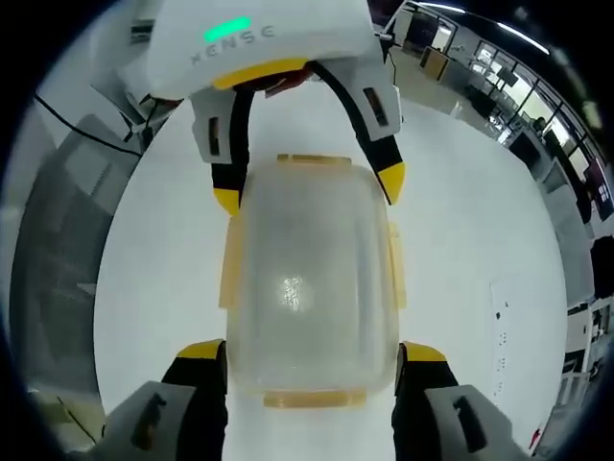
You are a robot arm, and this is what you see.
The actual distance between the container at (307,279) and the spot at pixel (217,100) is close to 11.9 centimetres.
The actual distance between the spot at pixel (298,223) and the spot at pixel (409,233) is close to 15.5 centimetres.
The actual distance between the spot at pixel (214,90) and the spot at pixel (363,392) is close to 19.8 centimetres.
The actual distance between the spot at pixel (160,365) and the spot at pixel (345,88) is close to 28.6 centimetres.
